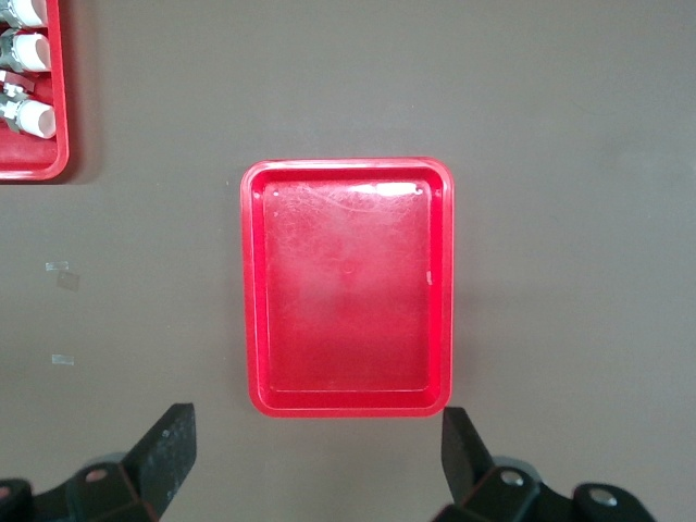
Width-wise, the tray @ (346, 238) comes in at twenty-seven centimetres.
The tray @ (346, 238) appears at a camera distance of fifty-six centimetres.
